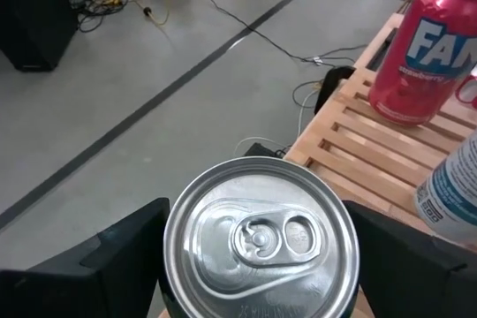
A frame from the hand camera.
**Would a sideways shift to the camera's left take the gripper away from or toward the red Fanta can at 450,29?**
away from

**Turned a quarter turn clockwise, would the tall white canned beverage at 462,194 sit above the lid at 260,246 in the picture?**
no

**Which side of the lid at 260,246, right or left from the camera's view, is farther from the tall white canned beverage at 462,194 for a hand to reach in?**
left

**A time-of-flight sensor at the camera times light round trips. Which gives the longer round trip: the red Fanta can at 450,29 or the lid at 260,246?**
the red Fanta can

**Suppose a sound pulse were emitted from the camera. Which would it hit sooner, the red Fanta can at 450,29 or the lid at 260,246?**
the lid

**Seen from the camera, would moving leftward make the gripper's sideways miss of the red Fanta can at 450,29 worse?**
yes

